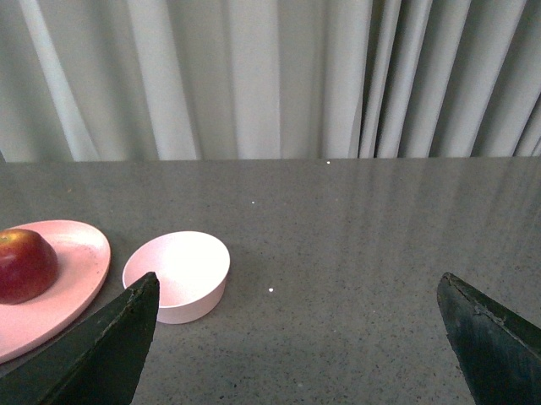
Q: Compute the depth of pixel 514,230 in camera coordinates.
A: Roughly 51.1 cm from the viewpoint.
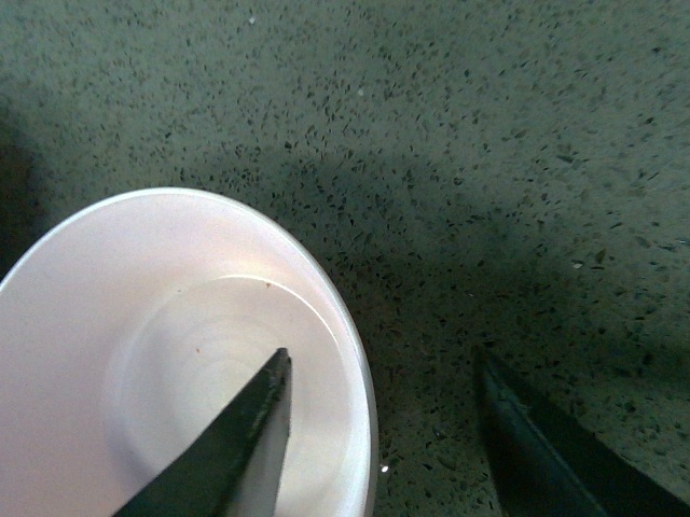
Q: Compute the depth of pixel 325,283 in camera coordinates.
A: Roughly 9.1 cm from the viewpoint.
